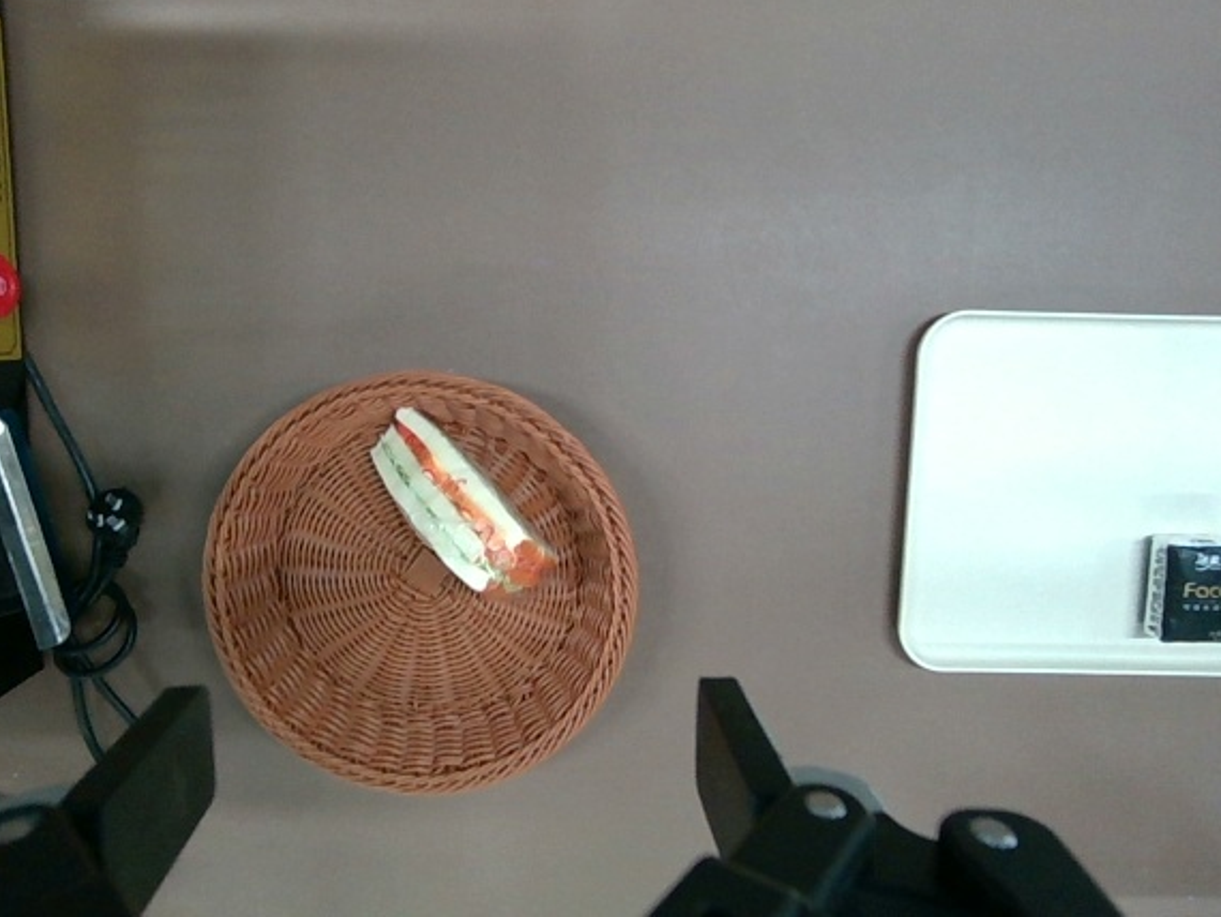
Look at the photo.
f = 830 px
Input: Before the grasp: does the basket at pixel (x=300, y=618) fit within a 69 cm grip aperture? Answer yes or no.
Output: Yes.
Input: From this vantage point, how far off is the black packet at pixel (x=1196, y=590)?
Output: It's 60.0 cm away.
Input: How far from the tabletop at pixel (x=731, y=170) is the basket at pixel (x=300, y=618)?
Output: I get 44.3 cm.
